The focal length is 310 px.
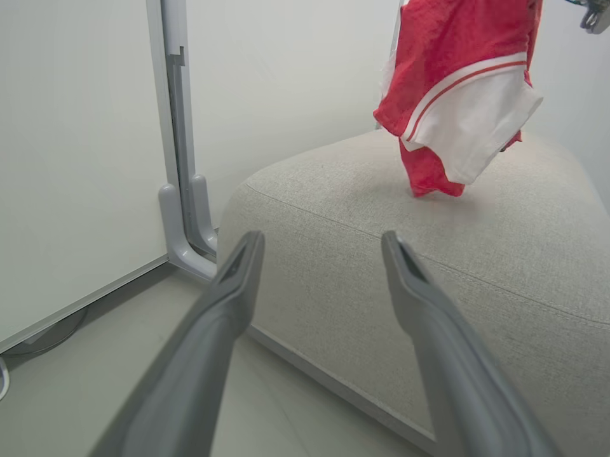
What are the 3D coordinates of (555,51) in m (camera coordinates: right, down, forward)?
(0.851, -0.603, 0.941)

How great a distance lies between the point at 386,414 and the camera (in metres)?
0.420

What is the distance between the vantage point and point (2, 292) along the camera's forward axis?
0.492 m

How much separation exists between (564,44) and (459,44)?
1.033 meters

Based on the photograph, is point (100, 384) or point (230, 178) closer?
point (100, 384)

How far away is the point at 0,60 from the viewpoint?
1.307 feet

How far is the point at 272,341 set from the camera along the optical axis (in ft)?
1.708

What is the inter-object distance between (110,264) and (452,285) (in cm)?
61.8

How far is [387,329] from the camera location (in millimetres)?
352

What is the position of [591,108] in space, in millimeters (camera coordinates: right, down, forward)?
(984, -415, 947)

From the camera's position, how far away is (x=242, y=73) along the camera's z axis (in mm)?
728

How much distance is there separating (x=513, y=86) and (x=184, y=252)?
702 millimetres

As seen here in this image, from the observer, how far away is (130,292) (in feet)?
2.421

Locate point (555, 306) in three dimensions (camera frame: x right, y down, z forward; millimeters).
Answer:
(235, 74, 270)

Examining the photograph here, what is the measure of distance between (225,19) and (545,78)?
107.4 cm

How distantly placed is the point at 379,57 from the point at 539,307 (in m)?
1.269

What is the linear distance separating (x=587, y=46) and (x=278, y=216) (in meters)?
1.208

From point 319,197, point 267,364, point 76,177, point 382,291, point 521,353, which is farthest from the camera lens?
point 267,364

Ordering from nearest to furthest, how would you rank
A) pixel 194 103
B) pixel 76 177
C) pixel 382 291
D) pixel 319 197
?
pixel 382 291 → pixel 319 197 → pixel 76 177 → pixel 194 103

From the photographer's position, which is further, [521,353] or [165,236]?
[165,236]

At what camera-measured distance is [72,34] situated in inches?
17.71

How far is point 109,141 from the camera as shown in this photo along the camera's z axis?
0.550 meters
